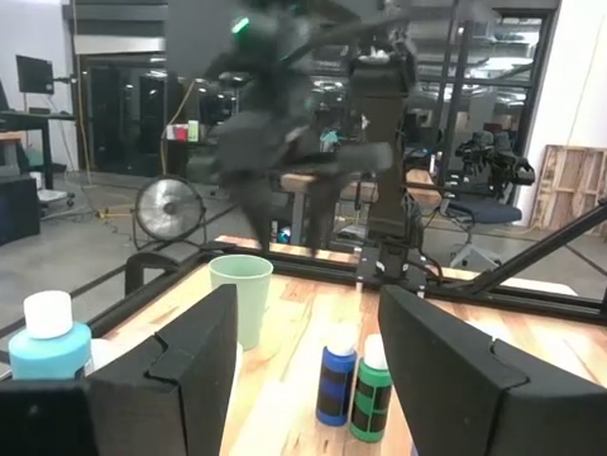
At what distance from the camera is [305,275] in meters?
0.780

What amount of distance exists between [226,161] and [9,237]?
3658 millimetres

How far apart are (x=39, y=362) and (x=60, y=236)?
12.223 feet

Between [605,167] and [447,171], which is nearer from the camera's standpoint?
[447,171]

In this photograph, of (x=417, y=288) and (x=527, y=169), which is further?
(x=527, y=169)

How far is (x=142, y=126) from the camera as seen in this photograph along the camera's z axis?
472.9 centimetres

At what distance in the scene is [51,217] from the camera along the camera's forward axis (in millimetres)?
3834

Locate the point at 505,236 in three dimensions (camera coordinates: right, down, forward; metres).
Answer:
(1.821, 0.075, 3.795)

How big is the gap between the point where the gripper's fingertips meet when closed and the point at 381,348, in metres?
0.285

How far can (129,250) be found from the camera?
3244 mm

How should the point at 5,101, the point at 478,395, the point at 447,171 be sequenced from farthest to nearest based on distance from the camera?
the point at 5,101 > the point at 447,171 > the point at 478,395

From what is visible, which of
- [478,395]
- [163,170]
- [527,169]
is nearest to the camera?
[478,395]

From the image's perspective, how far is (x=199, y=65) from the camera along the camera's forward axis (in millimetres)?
279

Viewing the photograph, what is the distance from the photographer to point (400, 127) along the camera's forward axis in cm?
58.0

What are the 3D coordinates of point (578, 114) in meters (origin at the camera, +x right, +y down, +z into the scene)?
(2.412, -0.995, 3.710)

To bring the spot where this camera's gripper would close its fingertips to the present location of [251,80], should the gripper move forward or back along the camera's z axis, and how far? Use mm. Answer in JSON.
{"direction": "forward", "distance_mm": 215}

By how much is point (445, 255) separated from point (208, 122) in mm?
2972

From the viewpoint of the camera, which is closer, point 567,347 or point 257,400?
point 257,400

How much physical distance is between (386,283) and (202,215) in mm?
3010

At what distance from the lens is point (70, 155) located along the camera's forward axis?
14.484ft

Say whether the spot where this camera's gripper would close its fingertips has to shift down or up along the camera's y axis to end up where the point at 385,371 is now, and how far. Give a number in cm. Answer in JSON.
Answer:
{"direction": "down", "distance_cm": 11.0}

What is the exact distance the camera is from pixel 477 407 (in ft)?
0.219

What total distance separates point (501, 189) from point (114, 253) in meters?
2.723

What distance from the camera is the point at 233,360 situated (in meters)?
0.096

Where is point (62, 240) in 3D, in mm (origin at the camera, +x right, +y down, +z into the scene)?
(-2029, 101, 3326)

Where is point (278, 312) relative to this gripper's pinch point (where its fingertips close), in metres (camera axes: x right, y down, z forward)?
(-0.043, 0.109, 0.521)

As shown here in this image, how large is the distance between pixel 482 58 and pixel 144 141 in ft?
11.977
